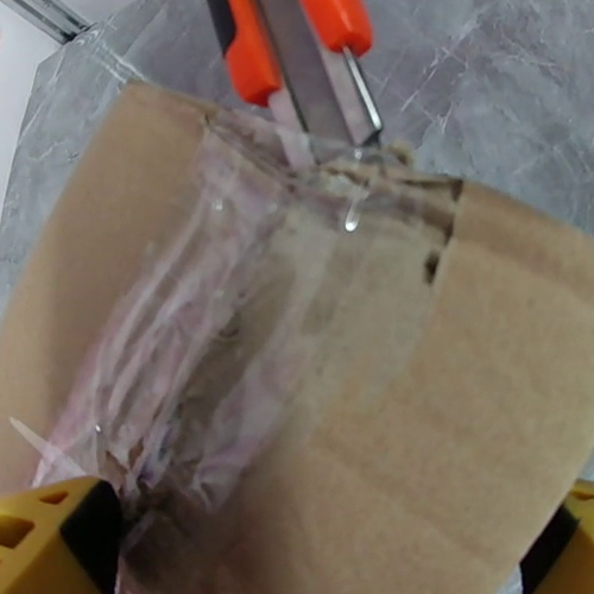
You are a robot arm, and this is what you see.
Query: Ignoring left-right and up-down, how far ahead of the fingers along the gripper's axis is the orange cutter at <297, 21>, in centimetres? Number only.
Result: 4.5
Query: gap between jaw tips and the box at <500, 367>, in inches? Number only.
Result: 2.0
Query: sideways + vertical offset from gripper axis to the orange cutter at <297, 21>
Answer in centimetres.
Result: 0.7 left, 8.5 up
